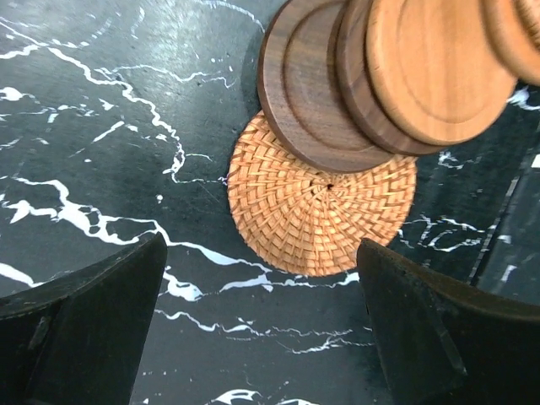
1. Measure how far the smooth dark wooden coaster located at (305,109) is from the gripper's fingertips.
67 millimeters
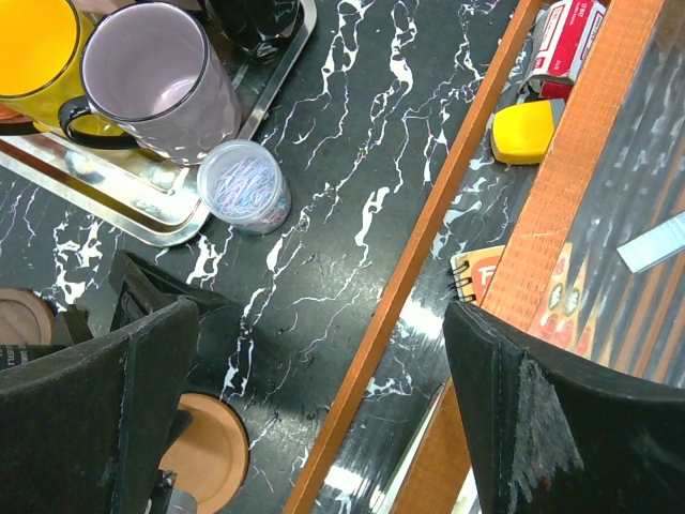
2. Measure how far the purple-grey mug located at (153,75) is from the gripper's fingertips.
288 millimeters
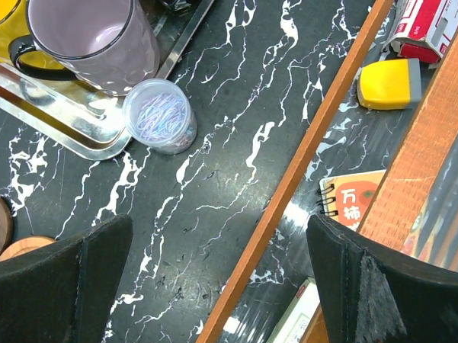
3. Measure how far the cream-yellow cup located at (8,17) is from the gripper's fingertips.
252 millimeters
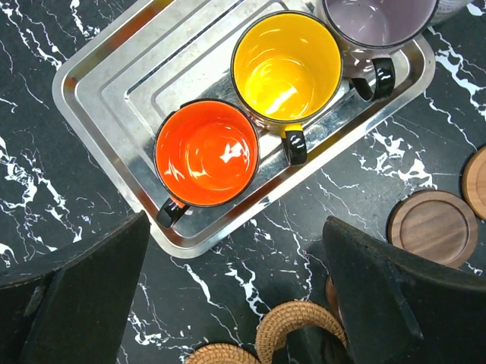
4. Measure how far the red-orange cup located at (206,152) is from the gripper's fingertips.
166 millimeters
